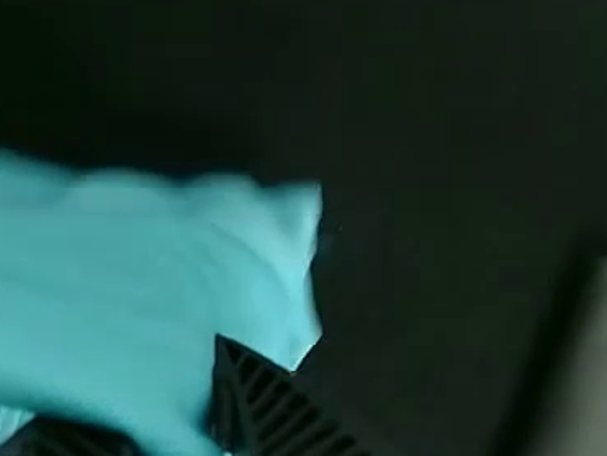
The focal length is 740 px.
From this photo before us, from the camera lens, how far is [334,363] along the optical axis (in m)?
0.214

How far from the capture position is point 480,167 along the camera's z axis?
0.238 metres

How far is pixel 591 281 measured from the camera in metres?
0.240

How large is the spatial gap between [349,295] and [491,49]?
96 mm

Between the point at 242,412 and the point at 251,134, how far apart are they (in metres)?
0.127

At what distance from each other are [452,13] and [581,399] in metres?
0.128

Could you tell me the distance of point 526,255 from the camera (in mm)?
236

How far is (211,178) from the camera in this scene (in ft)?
0.707

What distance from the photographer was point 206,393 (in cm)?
12.2

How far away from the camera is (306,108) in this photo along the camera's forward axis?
22.7 cm

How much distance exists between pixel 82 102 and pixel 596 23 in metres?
0.173

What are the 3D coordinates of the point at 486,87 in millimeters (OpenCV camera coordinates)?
(59, -46, 245)

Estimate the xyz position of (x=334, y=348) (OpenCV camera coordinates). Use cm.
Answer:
(0.9, 3.5, 21.5)

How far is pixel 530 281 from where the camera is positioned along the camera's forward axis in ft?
0.769

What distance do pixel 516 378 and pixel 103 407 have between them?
0.154 meters

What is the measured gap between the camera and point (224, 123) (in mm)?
220

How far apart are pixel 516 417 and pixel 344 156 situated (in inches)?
3.70

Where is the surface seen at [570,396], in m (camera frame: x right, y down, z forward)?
(0.079, 0.050, 0.226)
